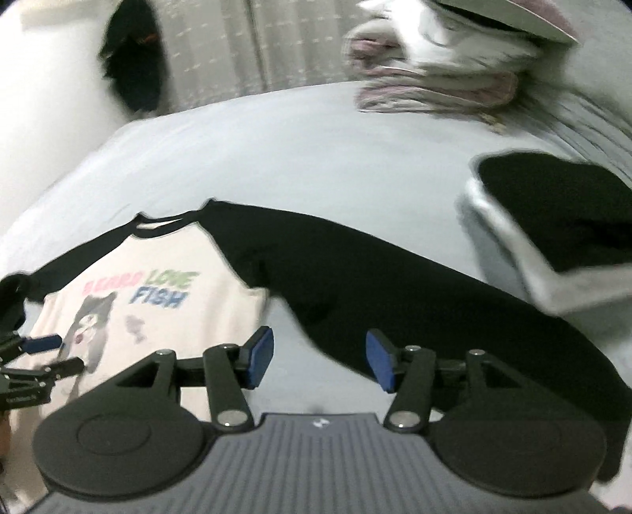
camera-to-spot at pixel column 441, row 322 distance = 0.22 metres
camera-to-spot at pixel column 277, row 76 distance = 1.99 metres
camera-to-spot at pixel column 268, row 227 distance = 0.35 metres
camera-to-spot at pixel column 341, row 78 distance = 1.96 metres
camera-to-spot at pixel column 250, row 114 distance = 0.90 metres
camera-to-spot at pixel column 273, row 22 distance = 1.67 metres
